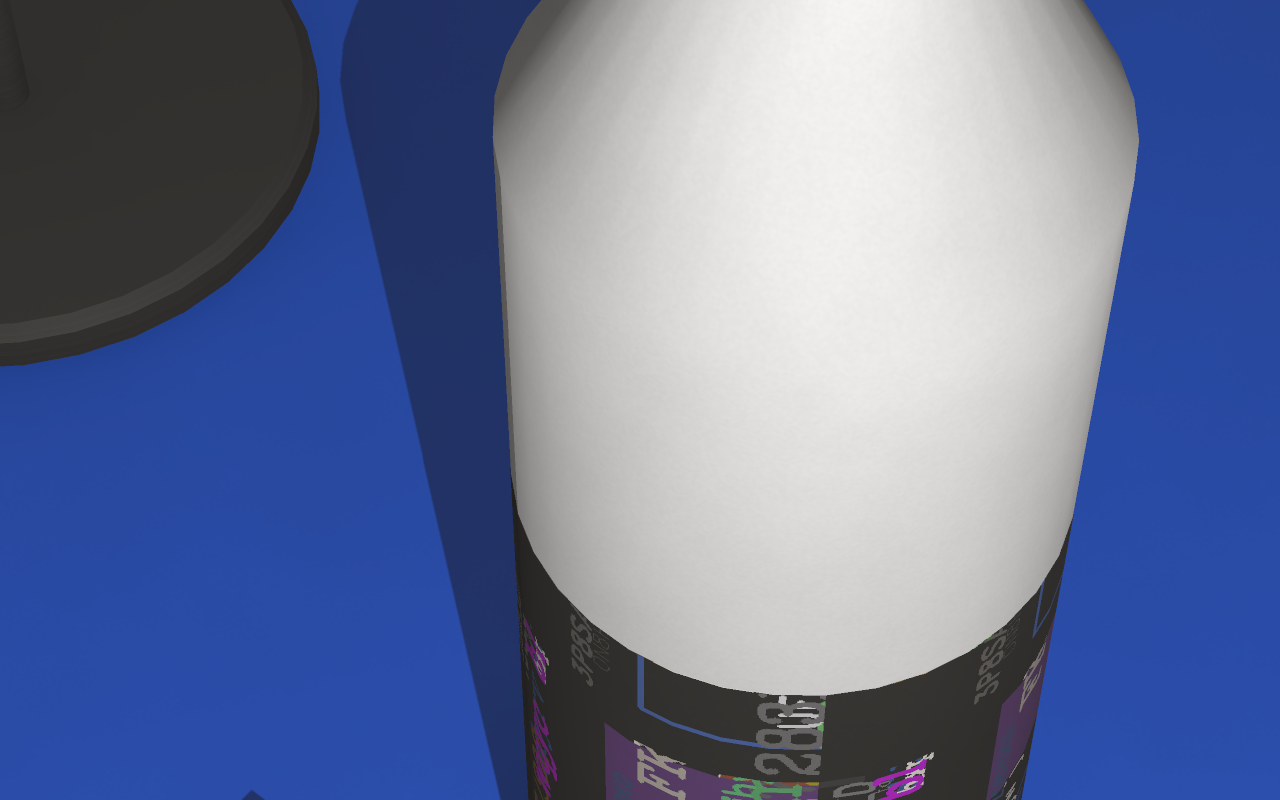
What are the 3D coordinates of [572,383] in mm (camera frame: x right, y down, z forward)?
(-9, -2, 438)

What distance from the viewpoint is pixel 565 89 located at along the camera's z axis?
0.419m

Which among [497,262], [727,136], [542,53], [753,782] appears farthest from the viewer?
[497,262]

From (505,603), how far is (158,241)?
11.8 cm

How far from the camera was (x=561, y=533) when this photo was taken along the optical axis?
1.547 ft

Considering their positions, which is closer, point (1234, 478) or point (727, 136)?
point (727, 136)

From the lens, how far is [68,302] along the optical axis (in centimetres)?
70.1

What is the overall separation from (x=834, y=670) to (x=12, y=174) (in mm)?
319

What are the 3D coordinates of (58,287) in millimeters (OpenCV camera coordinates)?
(-127, -25, 703)

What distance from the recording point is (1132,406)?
0.701 m

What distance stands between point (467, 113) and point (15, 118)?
10.4 cm

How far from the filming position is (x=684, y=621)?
0.464 meters

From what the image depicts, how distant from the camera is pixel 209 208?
0.717m

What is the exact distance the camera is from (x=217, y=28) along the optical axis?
2.464 ft

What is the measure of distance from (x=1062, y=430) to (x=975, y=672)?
1.98 inches

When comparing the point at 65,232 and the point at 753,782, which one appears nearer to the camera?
the point at 753,782

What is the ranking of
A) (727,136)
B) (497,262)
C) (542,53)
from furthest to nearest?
(497,262)
(542,53)
(727,136)

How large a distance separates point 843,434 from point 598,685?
0.087 metres

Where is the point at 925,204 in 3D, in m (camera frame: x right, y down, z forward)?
(0.036, -0.025, 0.404)

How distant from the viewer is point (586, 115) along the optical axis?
415 mm

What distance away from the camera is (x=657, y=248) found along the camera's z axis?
41.1 centimetres

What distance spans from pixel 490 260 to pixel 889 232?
0.328 metres

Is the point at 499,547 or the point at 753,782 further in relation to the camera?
the point at 499,547
